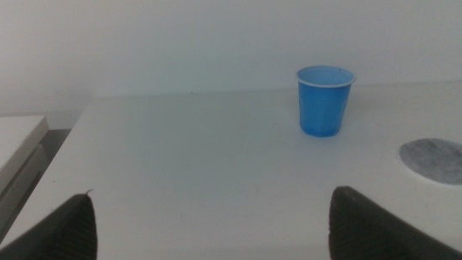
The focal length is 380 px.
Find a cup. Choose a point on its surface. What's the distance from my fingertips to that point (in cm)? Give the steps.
Where the fingertips would meet: pixel (216, 214), depth ~ 11.9 cm
Cup: pixel (323, 115), depth ~ 47.9 cm
Forward = object depth - fingertip depth = 47.9 - 11.9 = 36.0 cm
Right of the fingertips ~ 14.5 cm
Down from the fingertips ~ -3.7 cm
Distance = sqrt(forward**2 + right**2 + down**2) = sqrt(36.0**2 + 14.5**2 + (-3.7)**2) = 39.0 cm
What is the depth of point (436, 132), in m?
0.489
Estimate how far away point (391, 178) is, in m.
0.414
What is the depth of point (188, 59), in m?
0.621
